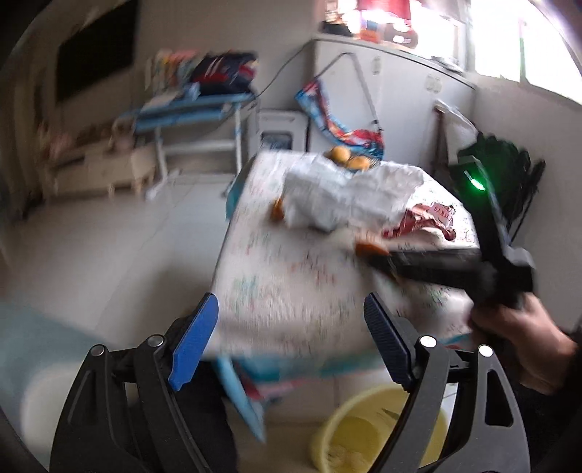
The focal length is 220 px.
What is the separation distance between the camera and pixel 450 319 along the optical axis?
195 mm

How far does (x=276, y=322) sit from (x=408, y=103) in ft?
5.004

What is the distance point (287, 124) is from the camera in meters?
1.239

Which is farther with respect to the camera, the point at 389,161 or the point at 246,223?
the point at 389,161

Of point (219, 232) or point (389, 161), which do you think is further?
point (389, 161)

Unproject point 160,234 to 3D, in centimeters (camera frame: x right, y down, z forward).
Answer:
(-63.6, -1.1, 97.9)

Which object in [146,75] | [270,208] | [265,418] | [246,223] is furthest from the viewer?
[146,75]

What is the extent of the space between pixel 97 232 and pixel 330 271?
1369 millimetres

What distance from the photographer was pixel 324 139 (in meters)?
1.287

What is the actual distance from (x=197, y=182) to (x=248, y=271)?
4.685 ft

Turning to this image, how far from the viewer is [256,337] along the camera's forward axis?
191 millimetres

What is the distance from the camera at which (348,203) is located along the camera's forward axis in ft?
0.840

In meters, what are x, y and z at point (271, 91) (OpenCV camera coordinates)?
(-0.124, -0.984, 1.295)

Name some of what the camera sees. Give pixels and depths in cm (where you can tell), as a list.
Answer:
- yellow bin [367, 437]
- orange peel [369, 248]: 24.5 cm
- red wrapper [425, 218]: 25.2 cm
- table [291, 284]: 22.0 cm

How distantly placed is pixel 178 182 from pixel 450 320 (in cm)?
169.4

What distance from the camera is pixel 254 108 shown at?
45.49 inches

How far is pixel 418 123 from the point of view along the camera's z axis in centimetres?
118.7

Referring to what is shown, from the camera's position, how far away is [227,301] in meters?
0.196
